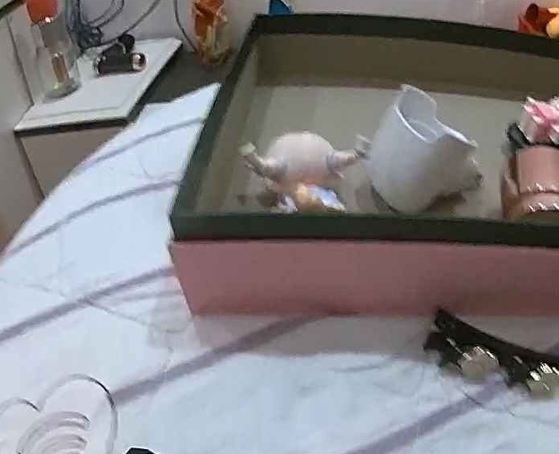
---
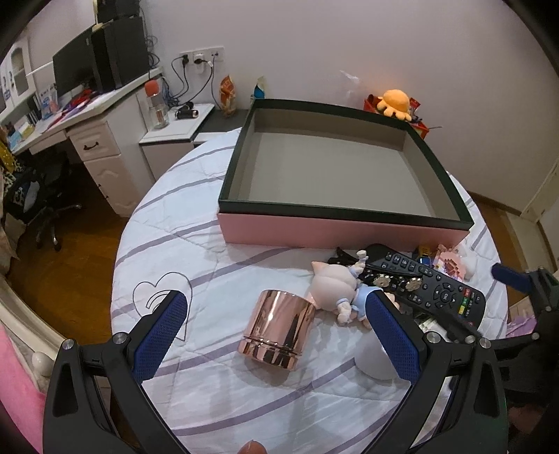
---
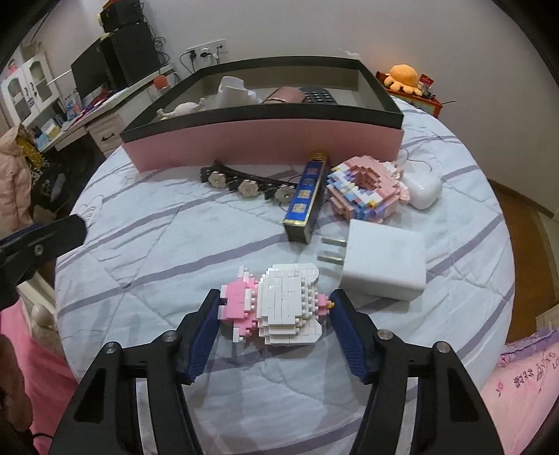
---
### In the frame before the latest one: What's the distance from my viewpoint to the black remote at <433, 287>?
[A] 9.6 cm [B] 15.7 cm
[B] 15.7 cm

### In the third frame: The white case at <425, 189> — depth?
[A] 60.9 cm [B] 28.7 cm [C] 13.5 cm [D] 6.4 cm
[C] 13.5 cm

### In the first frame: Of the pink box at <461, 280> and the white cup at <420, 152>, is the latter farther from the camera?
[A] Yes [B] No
[A] Yes

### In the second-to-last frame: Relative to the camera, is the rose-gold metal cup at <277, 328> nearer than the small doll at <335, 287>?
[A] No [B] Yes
[B] Yes

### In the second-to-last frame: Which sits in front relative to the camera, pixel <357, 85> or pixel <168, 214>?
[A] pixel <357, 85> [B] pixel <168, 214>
[B] pixel <168, 214>

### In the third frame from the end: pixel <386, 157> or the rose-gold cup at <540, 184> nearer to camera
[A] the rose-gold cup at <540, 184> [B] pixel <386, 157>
[A] the rose-gold cup at <540, 184>

